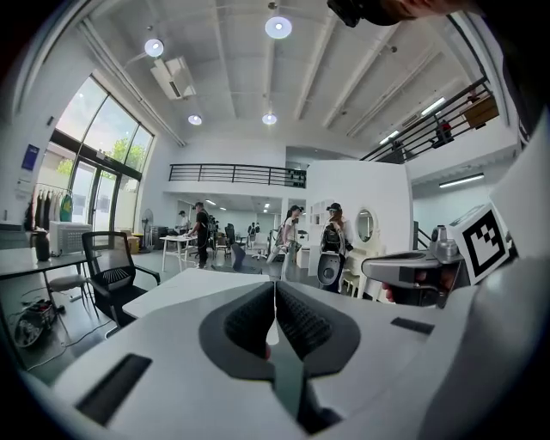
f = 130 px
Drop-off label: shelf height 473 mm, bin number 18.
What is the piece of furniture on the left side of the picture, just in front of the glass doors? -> It is a black office chair with a mesh back and armrests.
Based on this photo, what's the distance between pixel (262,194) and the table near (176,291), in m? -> 5.13
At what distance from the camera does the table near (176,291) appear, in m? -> 0.62
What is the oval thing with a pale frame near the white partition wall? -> It is a mirror.
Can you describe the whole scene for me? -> This is a bright, high-ceilinged indoor space with white walls, tall windows and an upper level with dark railings. A few people are standing or walking in the middle of the room, among tables and chairs. A gripper with two dark fingers is in the foreground.
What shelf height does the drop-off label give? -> 473 mm
